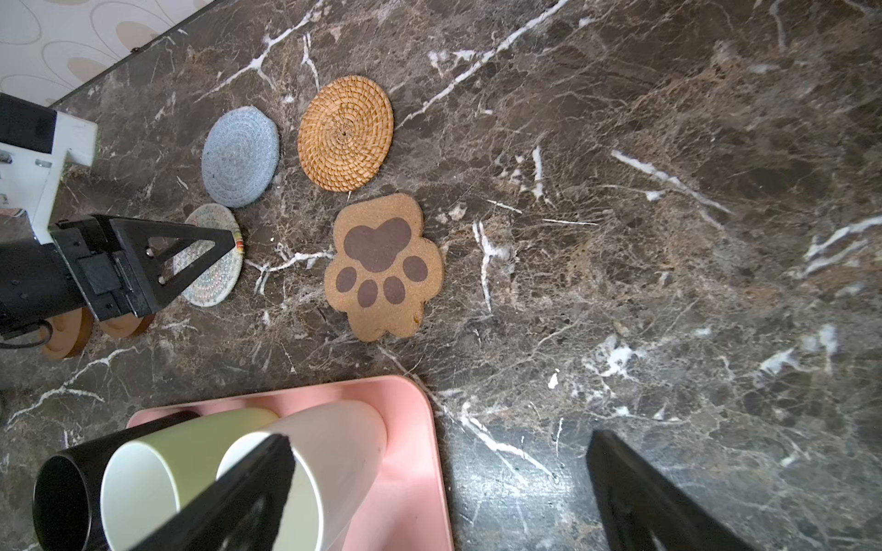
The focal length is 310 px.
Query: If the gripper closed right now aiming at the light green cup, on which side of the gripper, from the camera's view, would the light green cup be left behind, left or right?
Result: left
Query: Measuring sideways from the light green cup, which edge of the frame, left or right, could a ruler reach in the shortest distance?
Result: left
